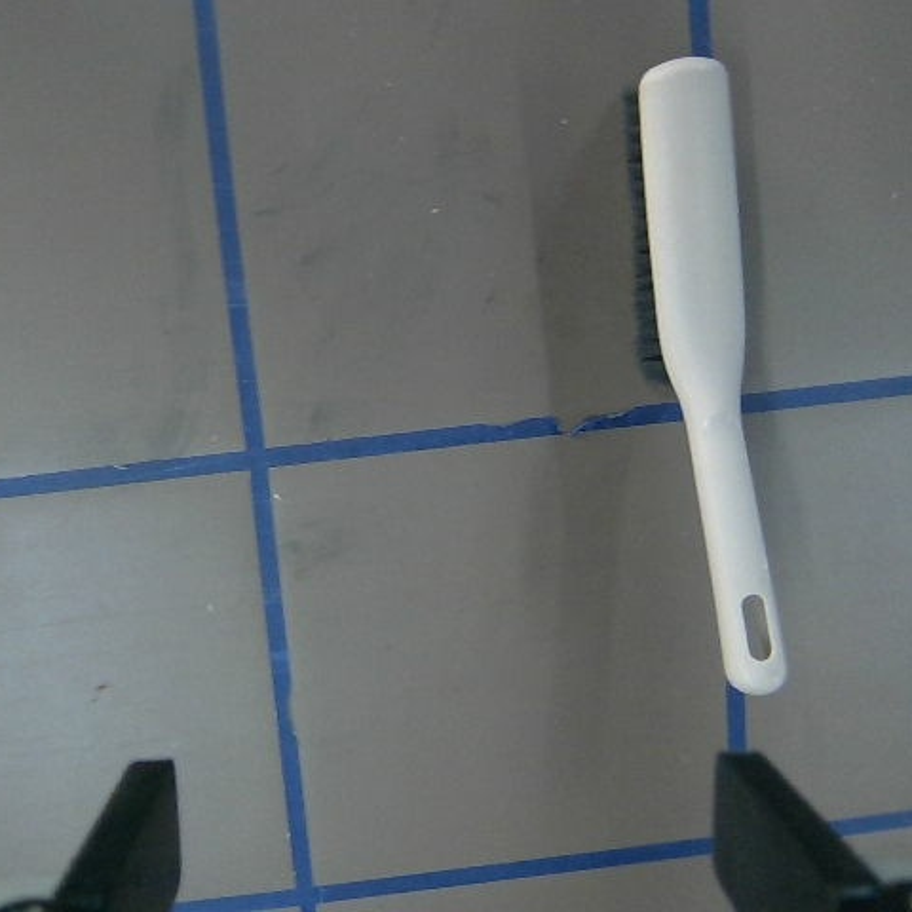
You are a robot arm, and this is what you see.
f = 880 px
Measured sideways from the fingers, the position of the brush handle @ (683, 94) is 0.117 meters right.
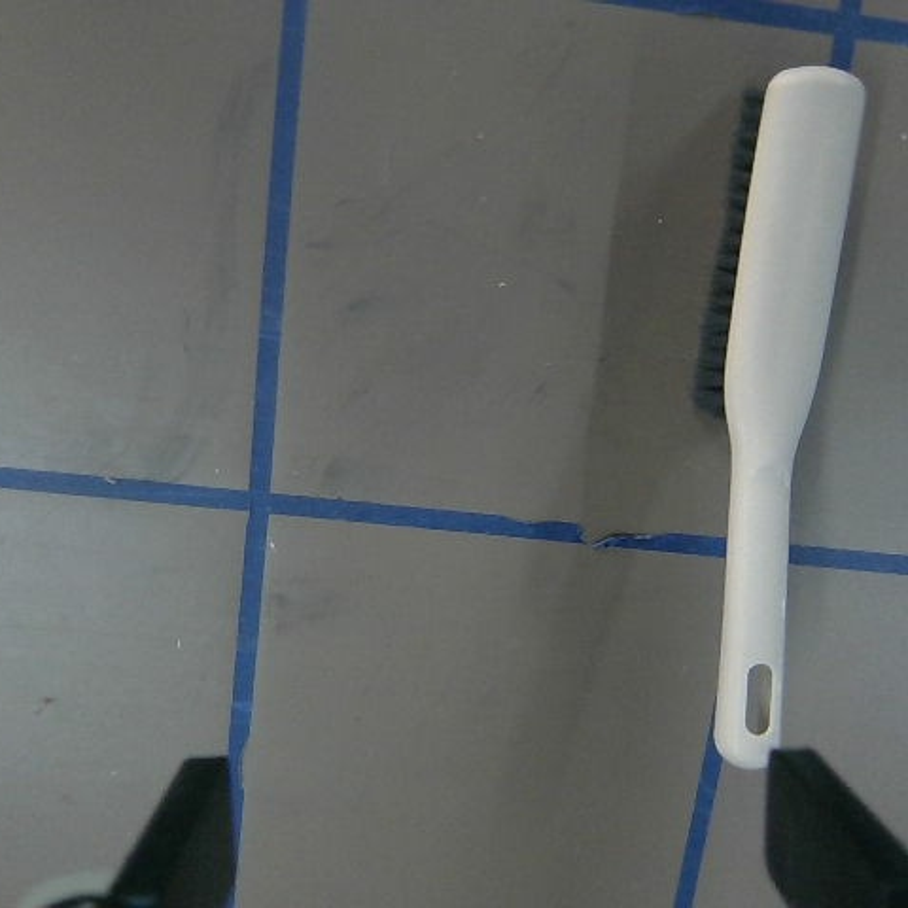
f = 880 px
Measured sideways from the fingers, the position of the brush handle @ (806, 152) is 0.132 meters right.
